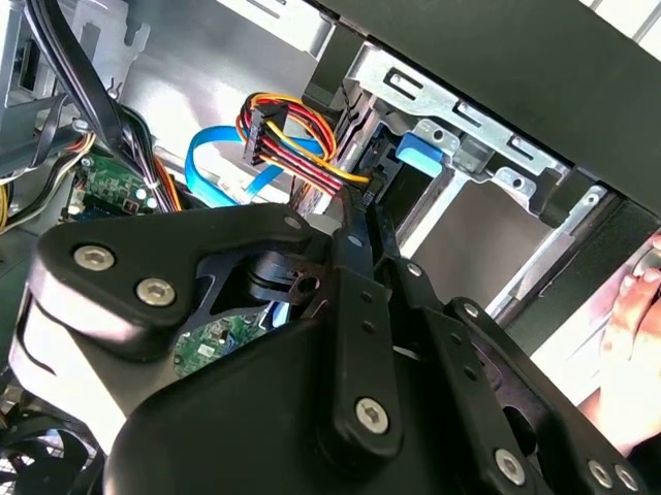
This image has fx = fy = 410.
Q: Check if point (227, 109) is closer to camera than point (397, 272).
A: no
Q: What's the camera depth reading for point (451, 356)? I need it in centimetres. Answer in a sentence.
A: In camera coordinates, point (451, 356) has a depth of 9.0 cm.
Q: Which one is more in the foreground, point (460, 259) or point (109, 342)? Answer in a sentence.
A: When point (460, 259) and point (109, 342) are compared by distance to the camera, the closer is point (109, 342).
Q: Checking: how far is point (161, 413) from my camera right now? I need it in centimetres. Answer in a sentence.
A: In this image, the depth of point (161, 413) is roughly 6.0 cm.
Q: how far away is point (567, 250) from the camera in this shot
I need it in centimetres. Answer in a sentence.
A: From the lens, point (567, 250) is about 15.0 cm away.
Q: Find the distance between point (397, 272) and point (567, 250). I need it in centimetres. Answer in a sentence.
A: A string stretched from point (397, 272) to point (567, 250) would measure 7.2 cm.
